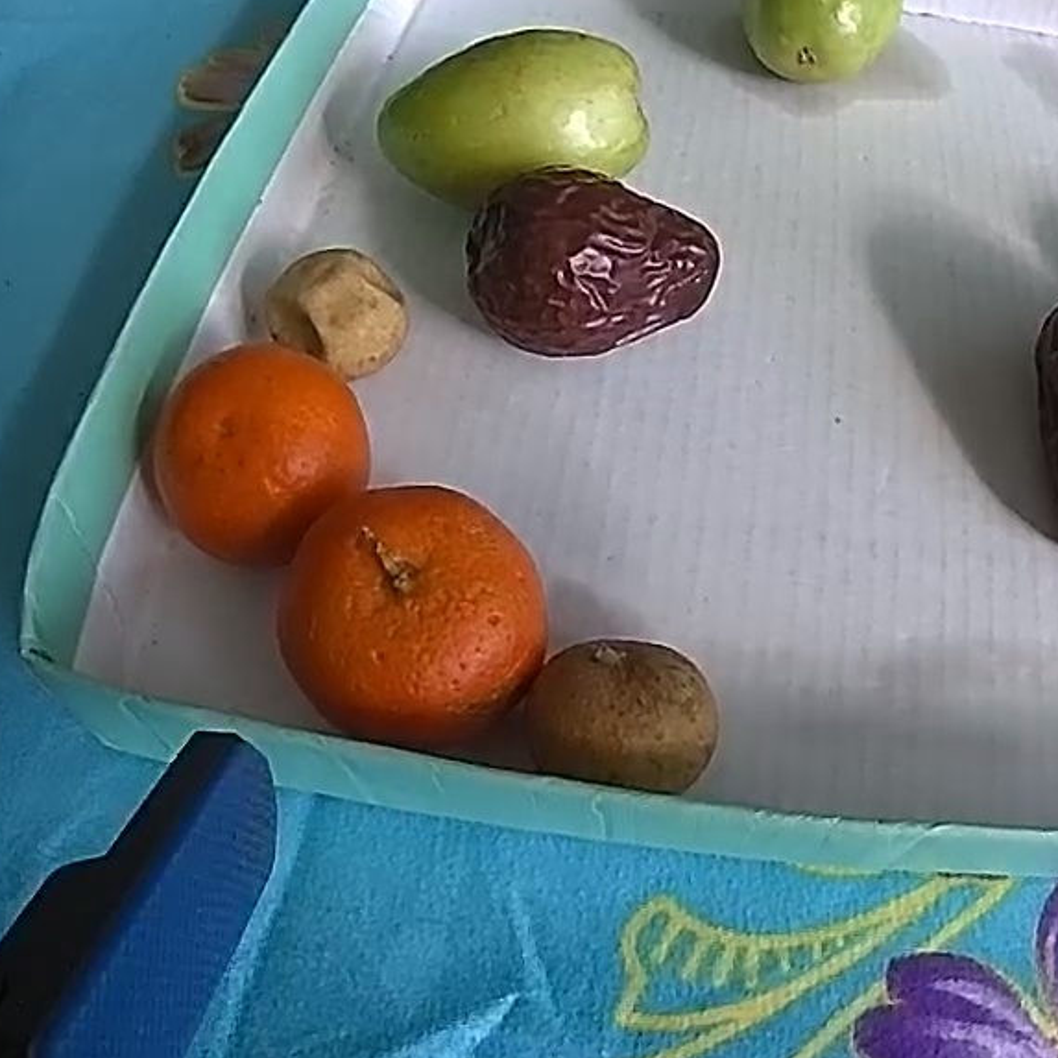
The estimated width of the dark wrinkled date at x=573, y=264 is 4.5 centimeters.
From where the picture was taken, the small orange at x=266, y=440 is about 16.7 centimeters away.
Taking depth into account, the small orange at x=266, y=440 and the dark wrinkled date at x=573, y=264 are 6.1 centimeters apart.
